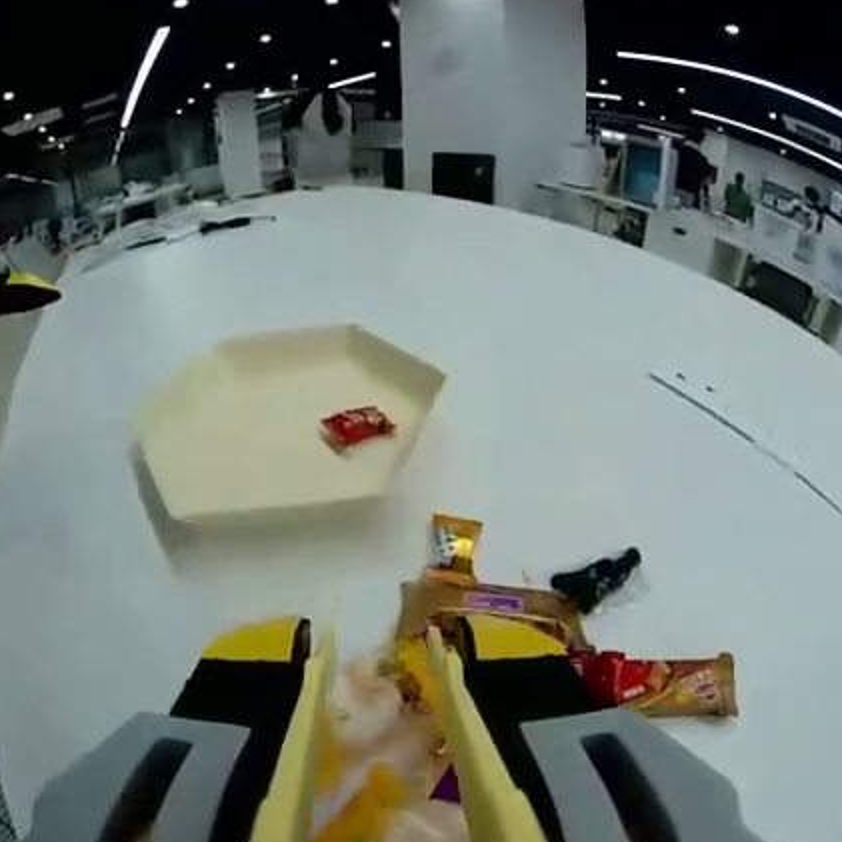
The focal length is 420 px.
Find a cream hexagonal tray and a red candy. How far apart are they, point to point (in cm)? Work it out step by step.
Cream hexagonal tray: at (227, 433), depth: about 29.1 cm
Red candy: at (347, 429), depth: about 27.0 cm
Offset across the image: about 9.0 cm
Depth offset = 29.1 - 27.0 = 2.1 cm
Distance = sqrt(offset across the image^2 + depth offset^2) = sqrt(9.0^2 + 2.1^2) = 9.2 cm
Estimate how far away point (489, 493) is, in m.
0.248
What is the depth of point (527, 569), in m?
0.204
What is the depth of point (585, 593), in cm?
18.1
